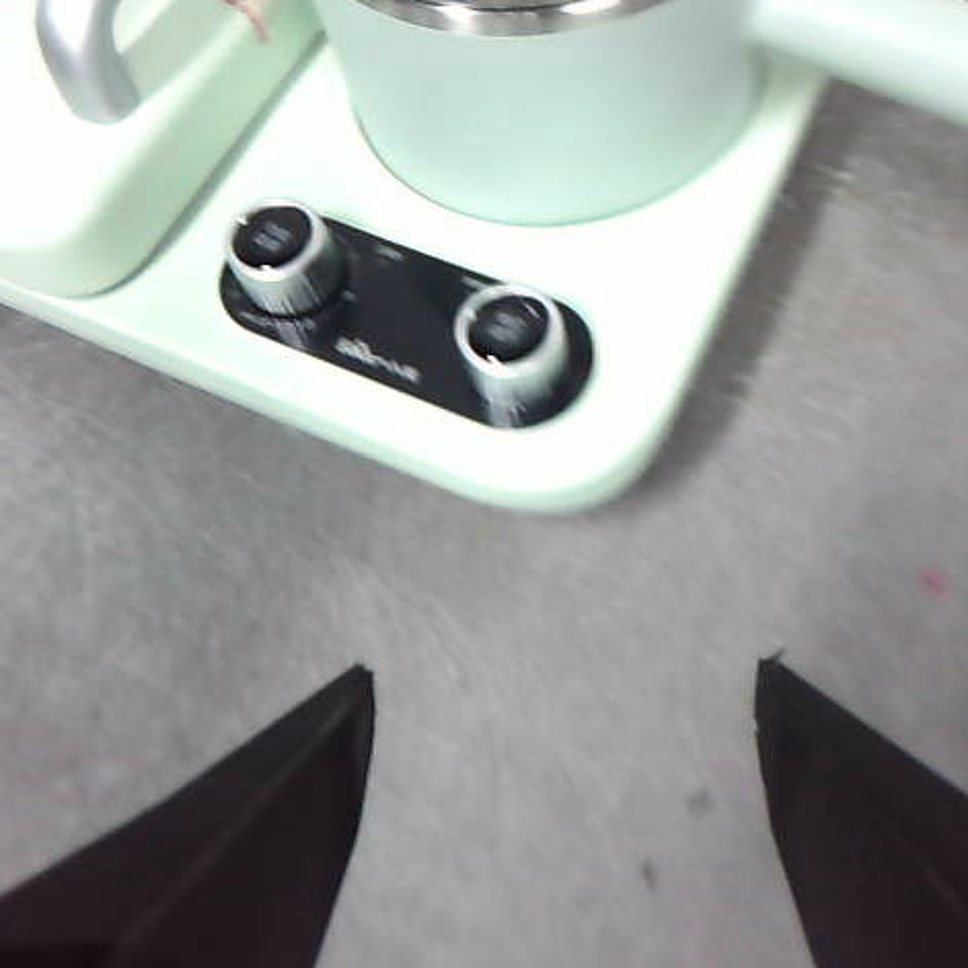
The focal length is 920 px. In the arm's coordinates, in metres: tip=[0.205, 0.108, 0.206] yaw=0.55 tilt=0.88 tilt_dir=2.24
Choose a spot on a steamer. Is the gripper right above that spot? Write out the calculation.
Steamer: pixel (543, 105)
Going straight down, the gripper lands at: (637, 859)
Error right in the picture ~ -0.015 m
Error up in the picture ~ 0.188 m
Picture right, in the arm's axes = (cos(yaw), sin(yaw)) = (cos(0.55), sin(0.55)) = (0.853, 0.523)
Picture up, in the arm's axes = (-sin(yaw), cos(yaw)) = (-0.523, 0.853)
Move = error right * picture right + error up * picture up = -0.015 * (0.853, 0.523) + 0.188 * (-0.523, 0.853) = (-0.111, 0.153) m
Target = tip + move = (0.205, 0.108) + (-0.111, 0.153) = (0.094, 0.261) m
Distance to move = sqrt((-0.111)**2 + 0.153**2) = 0.189 m
Lined up (within 0.02 m)? 0.189 >= 0.02, so no
